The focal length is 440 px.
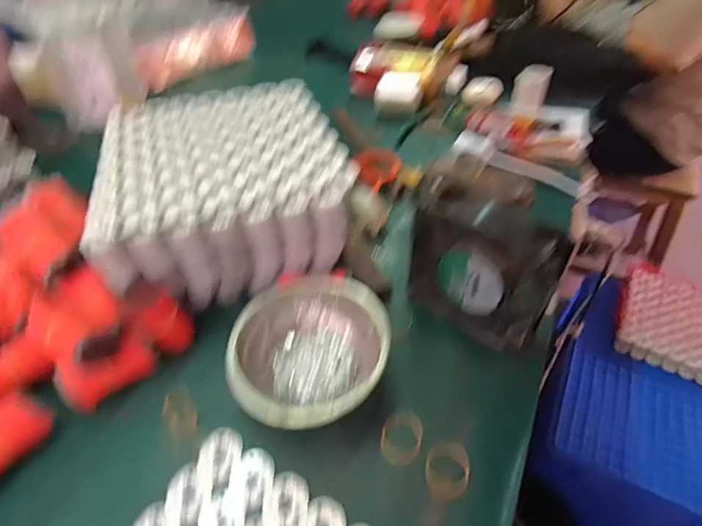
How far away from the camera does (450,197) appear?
0.374 meters

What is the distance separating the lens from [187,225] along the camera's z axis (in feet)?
1.171

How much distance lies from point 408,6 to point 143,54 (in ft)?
1.916

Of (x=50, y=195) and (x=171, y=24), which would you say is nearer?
(x=50, y=195)

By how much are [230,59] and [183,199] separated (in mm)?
618

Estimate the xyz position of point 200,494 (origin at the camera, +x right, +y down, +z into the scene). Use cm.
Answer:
(-10.7, 16.5, 31.0)

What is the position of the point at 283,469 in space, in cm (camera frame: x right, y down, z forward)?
(-5.0, 15.0, 31.8)

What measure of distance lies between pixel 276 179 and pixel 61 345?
0.219m

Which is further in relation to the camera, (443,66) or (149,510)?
(443,66)

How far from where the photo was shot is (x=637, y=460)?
0.777m

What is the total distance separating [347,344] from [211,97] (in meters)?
0.321

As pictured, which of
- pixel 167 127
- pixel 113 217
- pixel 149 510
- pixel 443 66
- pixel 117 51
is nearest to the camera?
pixel 149 510

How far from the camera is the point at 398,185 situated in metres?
0.556

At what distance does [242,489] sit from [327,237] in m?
0.221

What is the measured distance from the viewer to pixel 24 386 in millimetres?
334

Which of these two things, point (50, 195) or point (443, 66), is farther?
point (443, 66)

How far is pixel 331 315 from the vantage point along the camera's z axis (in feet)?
1.331

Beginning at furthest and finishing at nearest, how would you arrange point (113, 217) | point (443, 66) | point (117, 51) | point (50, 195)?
point (443, 66) → point (117, 51) → point (50, 195) → point (113, 217)

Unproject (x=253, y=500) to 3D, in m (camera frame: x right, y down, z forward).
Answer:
(-0.068, 0.166, 0.305)

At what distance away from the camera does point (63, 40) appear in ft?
1.896

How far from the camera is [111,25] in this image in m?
0.615

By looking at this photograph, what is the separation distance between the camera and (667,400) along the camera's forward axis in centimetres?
86.2

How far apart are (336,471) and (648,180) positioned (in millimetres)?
1085
